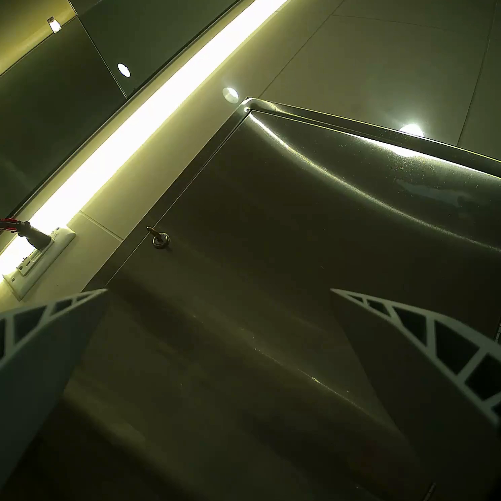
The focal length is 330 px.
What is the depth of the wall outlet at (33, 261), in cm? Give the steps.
Actual size ≈ 11.4 cm
Edge pixels: (11, 288), (63, 227)
Size in the image = √((63 − 11)² + (288 − 227)²) = 80 px
Distance from the camera = focal length × actual size ÷ size in the image = 330 × 11.4 ÷ 80 = 47.0 cm
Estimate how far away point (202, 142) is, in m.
0.510
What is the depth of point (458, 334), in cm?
6.8
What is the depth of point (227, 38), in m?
0.659
